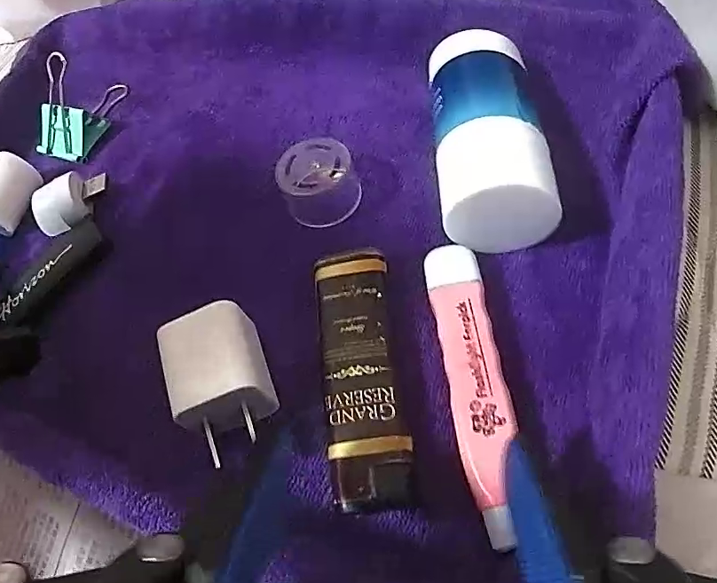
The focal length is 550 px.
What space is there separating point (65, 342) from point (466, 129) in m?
0.165

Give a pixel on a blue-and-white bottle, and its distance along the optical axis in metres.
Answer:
(492, 145), 0.149 metres

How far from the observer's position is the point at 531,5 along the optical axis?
18.4 centimetres

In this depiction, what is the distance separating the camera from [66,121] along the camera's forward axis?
0.768ft

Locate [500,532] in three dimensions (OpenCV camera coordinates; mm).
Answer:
(35, 60, 124)

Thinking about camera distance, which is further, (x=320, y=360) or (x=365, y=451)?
(x=320, y=360)

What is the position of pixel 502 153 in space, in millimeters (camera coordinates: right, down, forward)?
(40, -40, 148)

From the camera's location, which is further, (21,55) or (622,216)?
(21,55)

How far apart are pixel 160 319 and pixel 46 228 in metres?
0.078

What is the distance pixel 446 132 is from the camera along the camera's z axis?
0.159m

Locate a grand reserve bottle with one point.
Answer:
(367,385)

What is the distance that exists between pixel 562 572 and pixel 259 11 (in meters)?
0.243

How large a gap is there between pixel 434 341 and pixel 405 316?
0.48 inches

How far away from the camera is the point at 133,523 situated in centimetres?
12.1

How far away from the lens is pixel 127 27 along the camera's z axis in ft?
0.834

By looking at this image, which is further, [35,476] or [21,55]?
[21,55]

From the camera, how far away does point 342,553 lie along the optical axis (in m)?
0.130

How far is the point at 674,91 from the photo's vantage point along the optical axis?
0.496 ft

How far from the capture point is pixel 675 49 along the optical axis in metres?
0.151

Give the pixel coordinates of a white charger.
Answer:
(216, 367)

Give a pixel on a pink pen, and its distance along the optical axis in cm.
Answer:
[474, 385], 14.1 cm

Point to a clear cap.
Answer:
[319,185]
